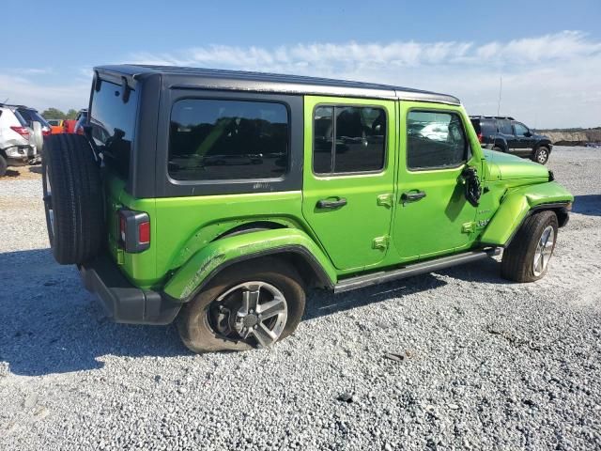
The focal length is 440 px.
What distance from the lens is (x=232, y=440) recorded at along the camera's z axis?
2.34 meters

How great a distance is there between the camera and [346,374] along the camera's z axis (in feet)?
9.70

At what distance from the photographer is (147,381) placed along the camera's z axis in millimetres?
2824

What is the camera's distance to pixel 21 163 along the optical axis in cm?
1107

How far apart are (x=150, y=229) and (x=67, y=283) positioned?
7.18 feet

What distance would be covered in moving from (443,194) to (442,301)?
1.02m

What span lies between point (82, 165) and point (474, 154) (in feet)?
10.8

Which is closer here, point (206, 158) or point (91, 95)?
point (206, 158)

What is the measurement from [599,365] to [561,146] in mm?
32972

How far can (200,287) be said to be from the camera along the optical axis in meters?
2.73

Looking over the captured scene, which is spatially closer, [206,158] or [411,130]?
[206,158]

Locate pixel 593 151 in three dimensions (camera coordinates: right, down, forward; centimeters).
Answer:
(1669, -419, 2525)

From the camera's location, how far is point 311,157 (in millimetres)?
3072

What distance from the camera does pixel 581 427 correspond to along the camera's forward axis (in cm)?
251

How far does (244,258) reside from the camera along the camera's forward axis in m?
2.79

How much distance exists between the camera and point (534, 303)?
4.15m

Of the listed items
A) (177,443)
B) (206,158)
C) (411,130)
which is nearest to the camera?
(177,443)

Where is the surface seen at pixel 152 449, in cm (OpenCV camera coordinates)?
(-75, 114, 226)

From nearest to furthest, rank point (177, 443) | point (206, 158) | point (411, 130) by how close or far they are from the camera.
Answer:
1. point (177, 443)
2. point (206, 158)
3. point (411, 130)

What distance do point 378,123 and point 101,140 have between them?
208cm

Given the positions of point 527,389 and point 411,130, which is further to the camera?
point 411,130

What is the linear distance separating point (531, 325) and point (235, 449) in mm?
2707

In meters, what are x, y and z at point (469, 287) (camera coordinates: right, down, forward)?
(1.71, 0.63, 4.51)
